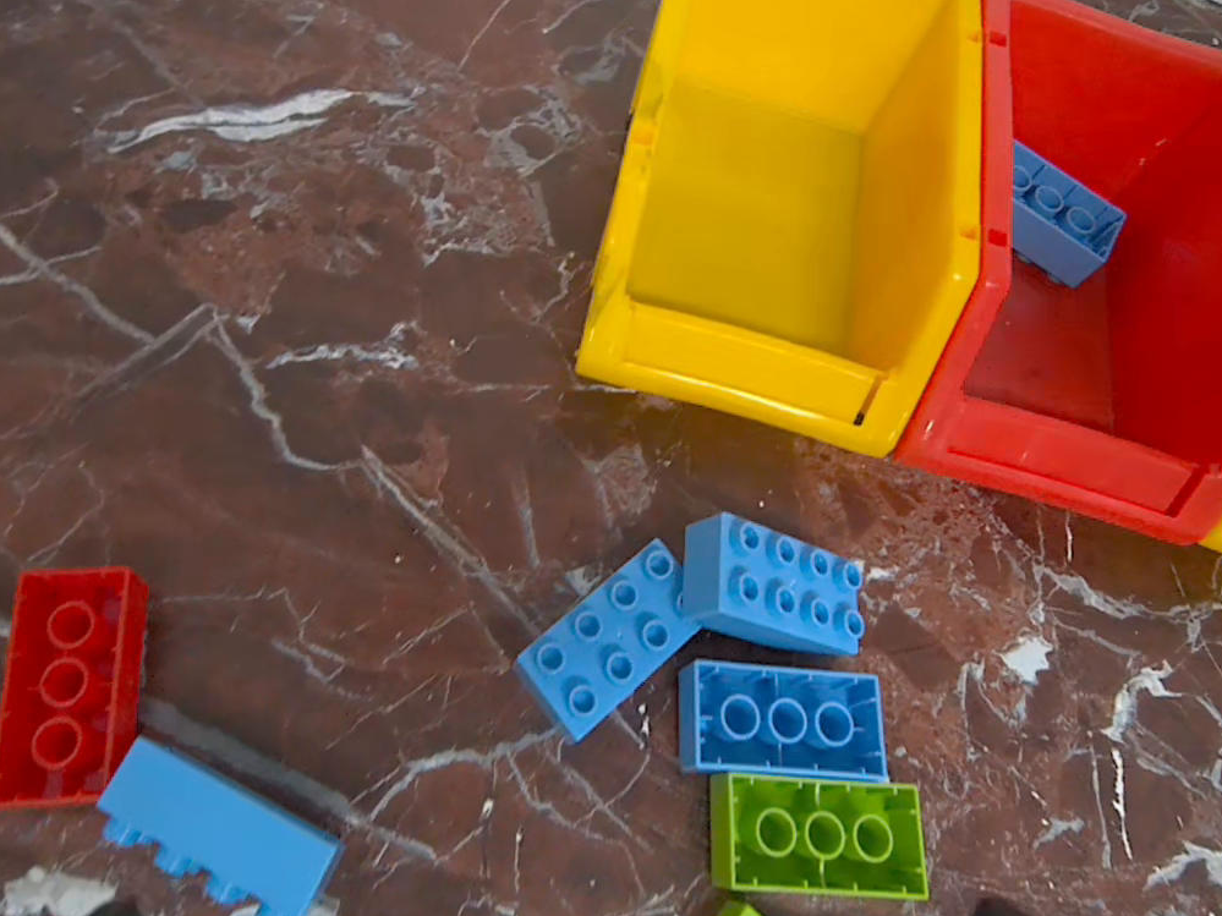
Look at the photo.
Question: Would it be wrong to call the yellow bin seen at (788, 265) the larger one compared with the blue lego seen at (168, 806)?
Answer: no

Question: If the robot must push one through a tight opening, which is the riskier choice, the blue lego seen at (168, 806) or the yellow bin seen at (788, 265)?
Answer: the yellow bin

